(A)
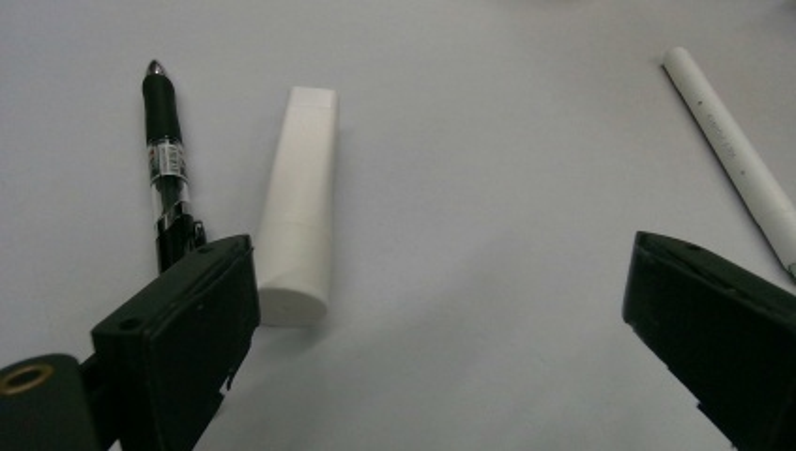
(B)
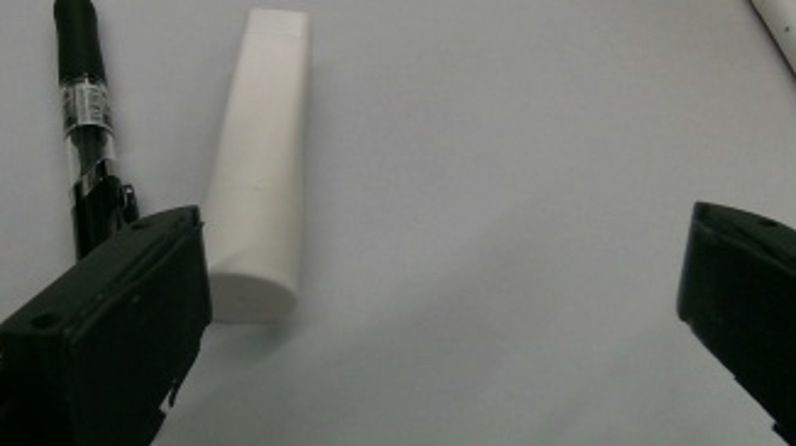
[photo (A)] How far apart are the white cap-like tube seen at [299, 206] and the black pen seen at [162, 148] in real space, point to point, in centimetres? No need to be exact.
Roughly 6 cm.
